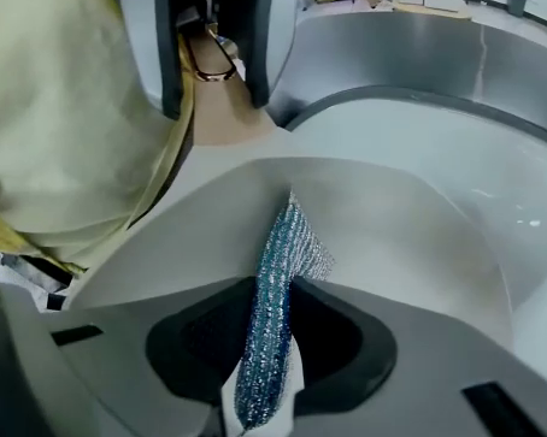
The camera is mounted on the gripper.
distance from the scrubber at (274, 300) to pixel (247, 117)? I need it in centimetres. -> Approximately 10.9 cm
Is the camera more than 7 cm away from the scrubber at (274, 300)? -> Yes
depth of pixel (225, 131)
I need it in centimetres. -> Approximately 9.7 cm
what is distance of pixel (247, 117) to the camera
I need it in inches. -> Approximately 4.0 in
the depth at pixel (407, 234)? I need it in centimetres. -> Approximately 14.0 cm
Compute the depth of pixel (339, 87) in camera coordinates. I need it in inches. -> Approximately 5.0 in
